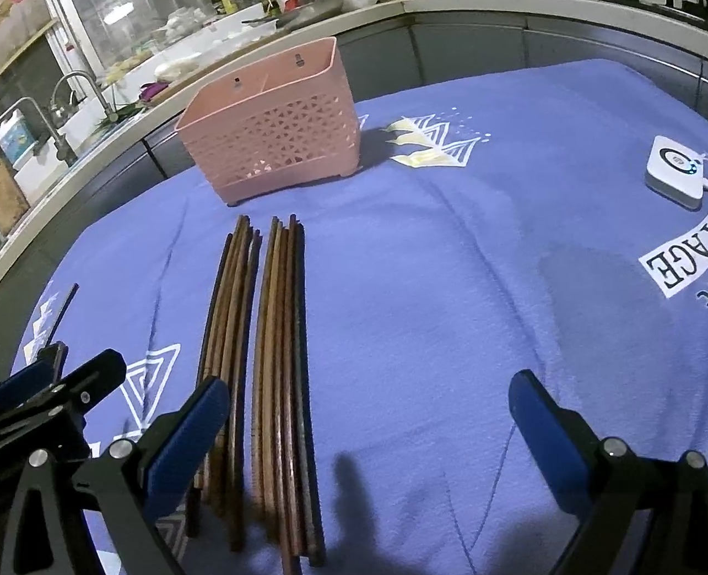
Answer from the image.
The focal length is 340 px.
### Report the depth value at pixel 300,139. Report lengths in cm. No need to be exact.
Pixel 300,139 sits about 28 cm away.

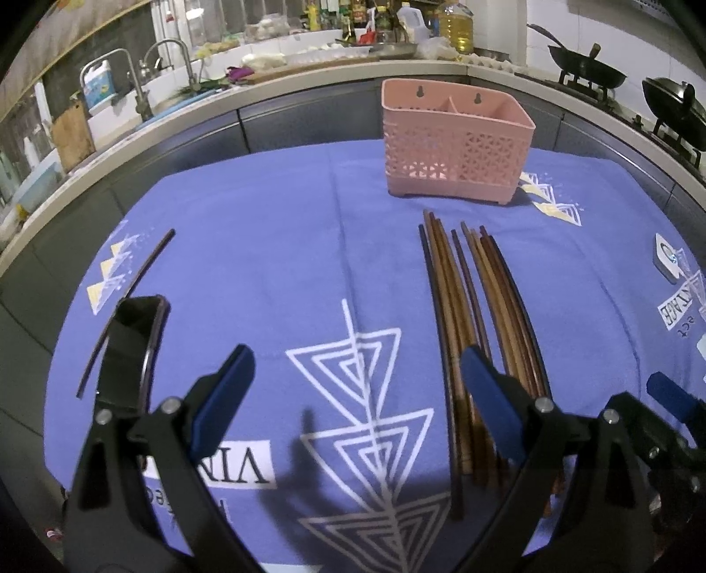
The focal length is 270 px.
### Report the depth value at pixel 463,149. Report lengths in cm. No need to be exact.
Pixel 463,149 sits about 24 cm away.

